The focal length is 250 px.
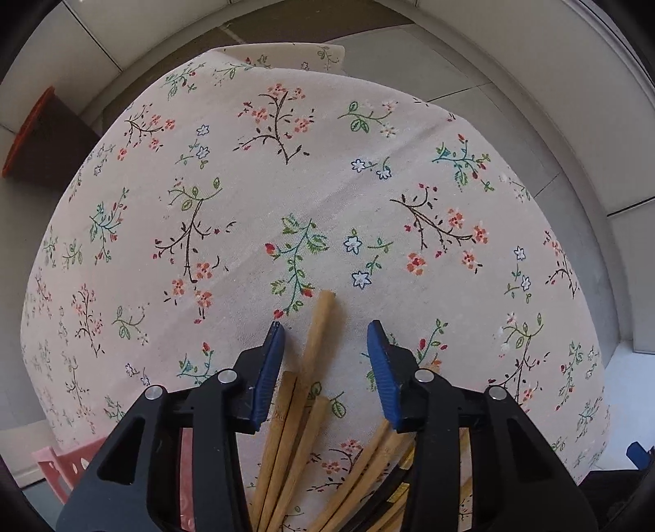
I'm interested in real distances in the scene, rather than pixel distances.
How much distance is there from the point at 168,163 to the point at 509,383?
0.258m

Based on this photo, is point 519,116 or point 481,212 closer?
point 481,212

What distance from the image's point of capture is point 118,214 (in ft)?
0.416

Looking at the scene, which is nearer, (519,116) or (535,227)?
(535,227)

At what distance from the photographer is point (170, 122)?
0.131 metres

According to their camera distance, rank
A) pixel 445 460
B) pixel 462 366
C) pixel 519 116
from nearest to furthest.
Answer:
pixel 445 460, pixel 462 366, pixel 519 116

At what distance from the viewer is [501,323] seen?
0.389ft

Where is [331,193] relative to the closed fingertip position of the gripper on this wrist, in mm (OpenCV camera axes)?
(2, -74, 0)

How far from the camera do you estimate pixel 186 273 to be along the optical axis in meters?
0.127

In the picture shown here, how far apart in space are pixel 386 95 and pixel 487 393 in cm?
17.0

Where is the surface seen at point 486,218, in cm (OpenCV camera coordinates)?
(9.3, -2.9, 12.6)

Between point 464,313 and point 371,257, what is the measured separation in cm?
6.0

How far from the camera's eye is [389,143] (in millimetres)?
133

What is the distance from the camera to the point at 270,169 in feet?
0.438

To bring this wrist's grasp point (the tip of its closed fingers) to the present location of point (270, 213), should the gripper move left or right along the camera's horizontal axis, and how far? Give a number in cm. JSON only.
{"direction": "left", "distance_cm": 3.0}

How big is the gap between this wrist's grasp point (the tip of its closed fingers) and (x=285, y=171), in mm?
92

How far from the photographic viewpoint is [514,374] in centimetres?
11.4

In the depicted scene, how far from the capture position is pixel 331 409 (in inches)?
4.63

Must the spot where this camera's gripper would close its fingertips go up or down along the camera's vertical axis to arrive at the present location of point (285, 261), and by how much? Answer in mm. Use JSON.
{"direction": "up", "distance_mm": 38}

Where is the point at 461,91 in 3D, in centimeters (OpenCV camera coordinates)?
(32.0, -42.3, 43.1)

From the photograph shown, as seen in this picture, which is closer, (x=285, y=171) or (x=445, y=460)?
(x=445, y=460)

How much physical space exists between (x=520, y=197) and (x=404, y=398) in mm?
146

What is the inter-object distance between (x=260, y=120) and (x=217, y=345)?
0.135 metres

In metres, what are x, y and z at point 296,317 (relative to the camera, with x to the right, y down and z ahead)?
(-0.015, 0.025, 0.124)

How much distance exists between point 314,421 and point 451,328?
0.087m

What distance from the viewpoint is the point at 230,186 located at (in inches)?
5.19

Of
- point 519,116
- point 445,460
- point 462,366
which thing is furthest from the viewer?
point 519,116
